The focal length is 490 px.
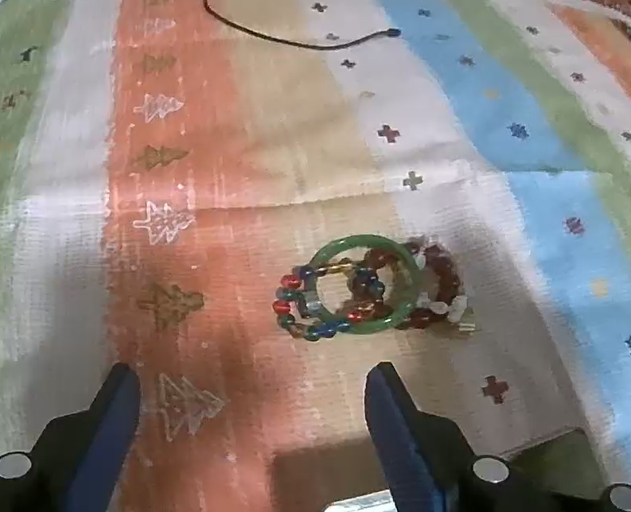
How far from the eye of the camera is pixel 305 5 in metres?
0.524

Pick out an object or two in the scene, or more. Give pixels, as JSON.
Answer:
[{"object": "green bangle", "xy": [365, 286]}, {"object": "black cable", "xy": [251, 33]}, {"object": "multicoloured bead bracelet", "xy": [296, 303]}]

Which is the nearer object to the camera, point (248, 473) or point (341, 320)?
point (248, 473)

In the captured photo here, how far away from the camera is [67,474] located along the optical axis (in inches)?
2.81

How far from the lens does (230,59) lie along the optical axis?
0.439 metres

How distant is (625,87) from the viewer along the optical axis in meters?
0.561

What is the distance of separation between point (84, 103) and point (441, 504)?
41.5cm

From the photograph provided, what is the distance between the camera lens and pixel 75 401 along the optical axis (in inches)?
9.28

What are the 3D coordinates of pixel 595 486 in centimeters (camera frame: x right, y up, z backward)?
(14.0, -11.0, -19.1)

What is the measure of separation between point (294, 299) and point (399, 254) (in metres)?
0.083

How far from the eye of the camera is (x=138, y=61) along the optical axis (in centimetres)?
42.1

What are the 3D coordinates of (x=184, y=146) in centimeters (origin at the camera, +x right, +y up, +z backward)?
(-10.1, 8.6, -36.4)

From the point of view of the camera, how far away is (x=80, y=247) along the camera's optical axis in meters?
0.295

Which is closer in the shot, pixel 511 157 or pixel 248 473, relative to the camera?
pixel 248 473

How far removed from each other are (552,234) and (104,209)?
1.127ft

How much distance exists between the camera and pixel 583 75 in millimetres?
551

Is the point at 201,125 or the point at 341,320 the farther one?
the point at 201,125

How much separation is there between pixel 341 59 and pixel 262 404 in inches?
13.84
